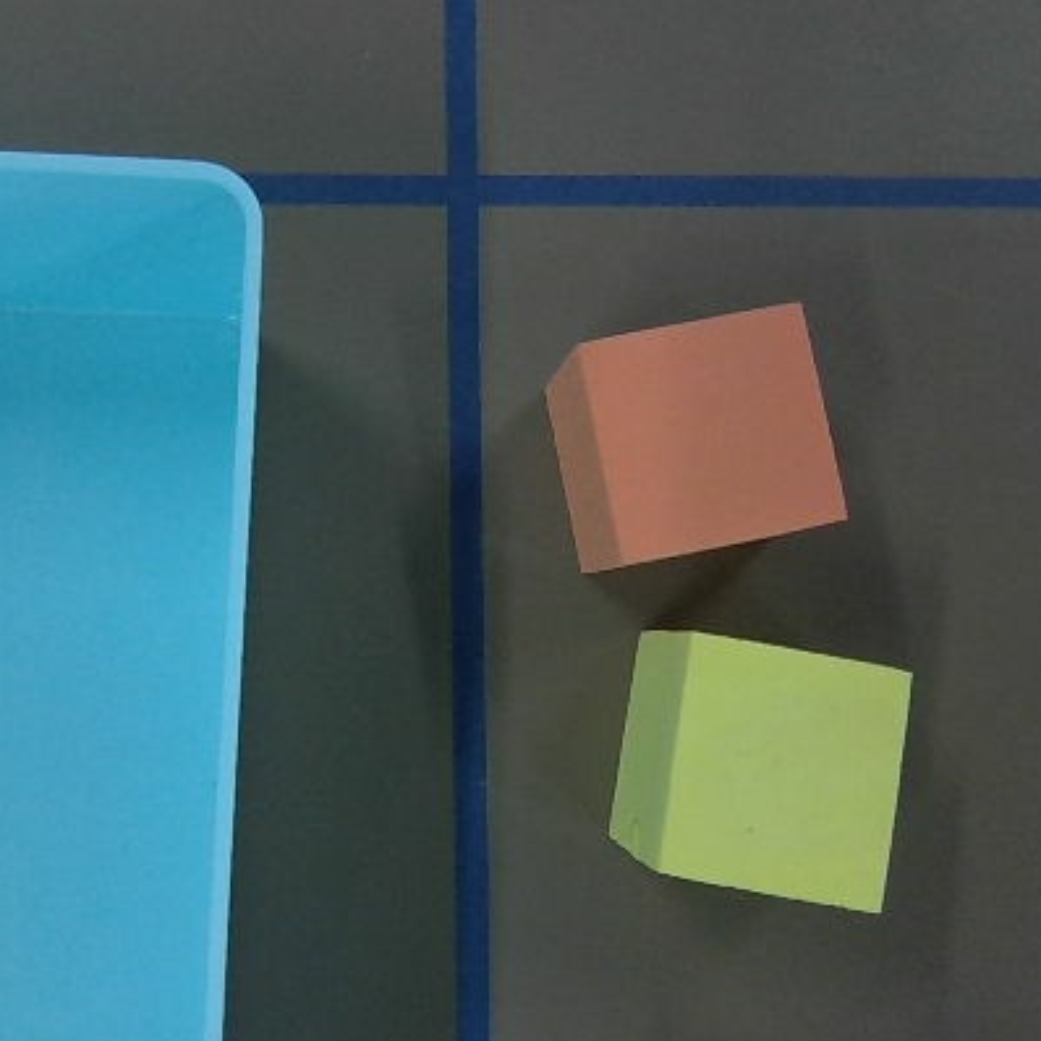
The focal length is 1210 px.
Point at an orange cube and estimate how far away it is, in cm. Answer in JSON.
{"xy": [697, 432], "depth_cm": 32.5}
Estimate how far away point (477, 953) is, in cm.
37.0
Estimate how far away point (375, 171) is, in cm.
38.5
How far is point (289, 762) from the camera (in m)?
0.371
